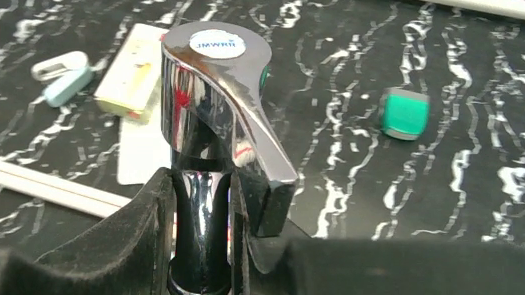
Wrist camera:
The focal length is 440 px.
[request] How much distance separates the camera from the small green block at [407, 112]? A rough figure will do.
[reply] Approximately 46 cm.
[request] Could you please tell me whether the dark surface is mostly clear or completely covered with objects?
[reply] Mostly clear
[request] Do you know how wide the small green block at [407, 112] is? A rough figure will do.
[reply] Approximately 5 cm.
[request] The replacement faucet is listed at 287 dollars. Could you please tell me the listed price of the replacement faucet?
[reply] The replacement faucet is listed at 287 dollars.
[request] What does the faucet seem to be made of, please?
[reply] It seems to be made of shiny, chrome-plated metal.
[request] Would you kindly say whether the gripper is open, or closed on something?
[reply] The gripper is closed on the faucet.
